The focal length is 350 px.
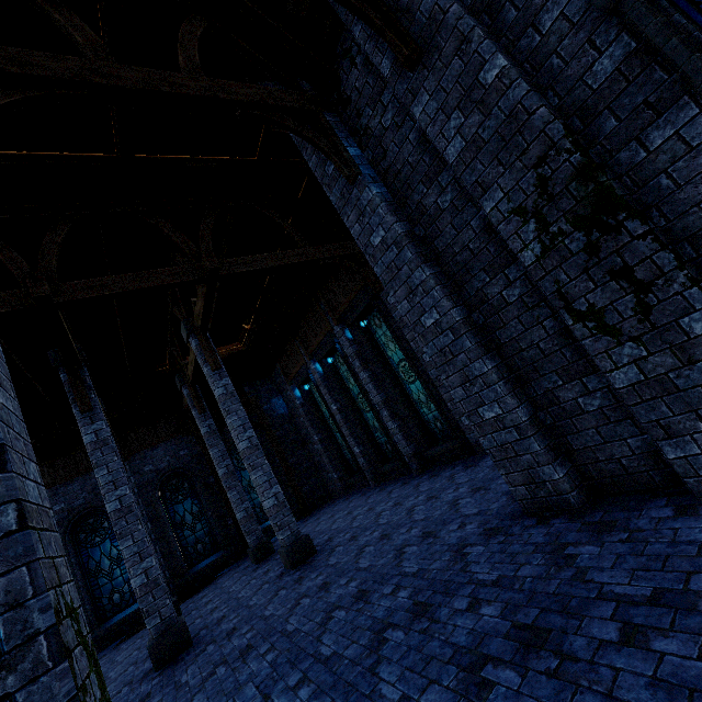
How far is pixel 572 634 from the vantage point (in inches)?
101

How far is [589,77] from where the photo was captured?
3125 mm

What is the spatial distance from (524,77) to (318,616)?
7173mm

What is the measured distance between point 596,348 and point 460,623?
2969mm

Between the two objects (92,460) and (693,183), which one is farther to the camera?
(92,460)

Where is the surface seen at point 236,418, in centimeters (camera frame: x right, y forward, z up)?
(-313, 957, -184)

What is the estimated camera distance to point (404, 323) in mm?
9945

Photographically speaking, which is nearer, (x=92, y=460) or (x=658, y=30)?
(x=658, y=30)

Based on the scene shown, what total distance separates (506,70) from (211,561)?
1686cm

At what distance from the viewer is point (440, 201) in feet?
15.2

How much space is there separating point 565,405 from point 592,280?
1.57 m

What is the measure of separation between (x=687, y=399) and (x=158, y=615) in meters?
9.40

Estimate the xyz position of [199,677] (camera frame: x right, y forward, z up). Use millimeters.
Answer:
(-2362, 5457, -5073)

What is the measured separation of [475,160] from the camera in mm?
3836

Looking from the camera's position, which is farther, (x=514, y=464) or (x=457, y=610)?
(x=514, y=464)

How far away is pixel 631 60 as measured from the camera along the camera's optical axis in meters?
2.89

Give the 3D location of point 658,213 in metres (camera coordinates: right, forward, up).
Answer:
(2.66, 3.04, 1.19)

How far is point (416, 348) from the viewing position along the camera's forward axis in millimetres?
9859

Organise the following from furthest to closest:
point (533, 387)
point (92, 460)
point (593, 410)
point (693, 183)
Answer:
point (92, 460), point (533, 387), point (593, 410), point (693, 183)

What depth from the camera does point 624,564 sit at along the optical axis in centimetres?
295

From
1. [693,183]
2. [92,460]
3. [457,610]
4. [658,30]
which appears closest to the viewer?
[658,30]

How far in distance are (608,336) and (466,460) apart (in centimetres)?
715

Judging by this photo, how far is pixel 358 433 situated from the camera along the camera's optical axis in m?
14.2
